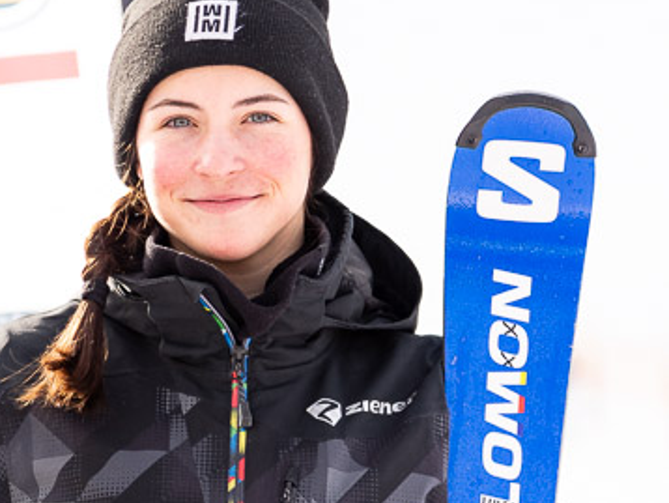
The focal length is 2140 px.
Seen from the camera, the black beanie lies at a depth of 1.80 metres.
